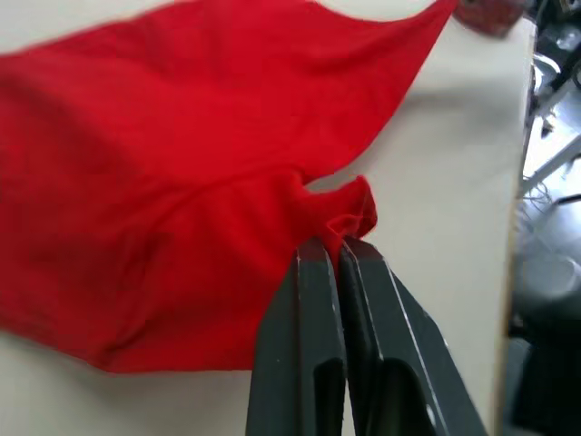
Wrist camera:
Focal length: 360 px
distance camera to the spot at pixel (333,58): 29cm
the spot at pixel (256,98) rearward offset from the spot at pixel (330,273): 19cm
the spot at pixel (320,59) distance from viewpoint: 28cm
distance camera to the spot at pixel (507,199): 29cm
